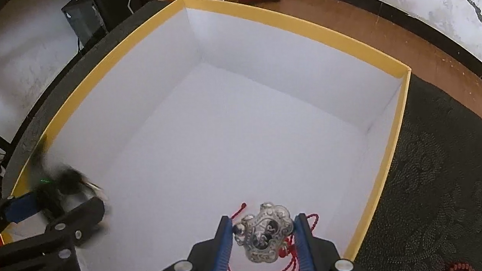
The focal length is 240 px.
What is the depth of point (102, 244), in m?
0.196
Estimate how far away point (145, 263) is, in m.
0.193
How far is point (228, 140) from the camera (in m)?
0.242
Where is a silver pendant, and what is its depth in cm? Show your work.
Location: (262, 234)
Opposite edges: (244, 249), (290, 216)
Size in pixels = √((290 - 244)² + (249 - 216)²) = 57 px
True size ≈ 3.0 cm
Distance from the camera = focal length × true size / size in pixels = 240 × 3.0 / 57 = 12.6 cm
